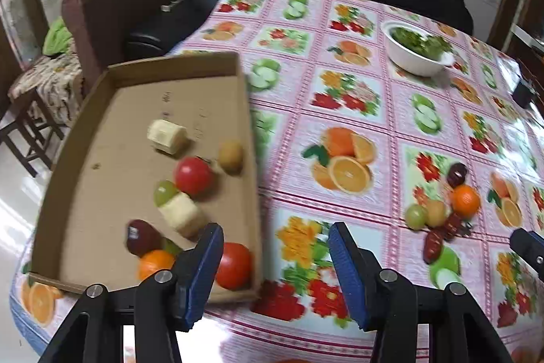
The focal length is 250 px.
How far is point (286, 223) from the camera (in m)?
0.210
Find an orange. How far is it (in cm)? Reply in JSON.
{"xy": [157, 260], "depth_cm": 14.9}
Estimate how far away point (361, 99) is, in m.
0.317
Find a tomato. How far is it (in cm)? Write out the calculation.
Pixel: (192, 173)
Edge pixels: (175, 167), (211, 185)
Size in pixels = √((211 − 175)² + (185 − 167)²) = 40 px
Real size ≈ 3.5 cm
Distance = focal length × real size / size in pixels = 250 × 3.5 / 40 = 21.9 cm
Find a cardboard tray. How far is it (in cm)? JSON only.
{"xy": [108, 171], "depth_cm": 22.4}
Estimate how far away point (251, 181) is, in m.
0.192
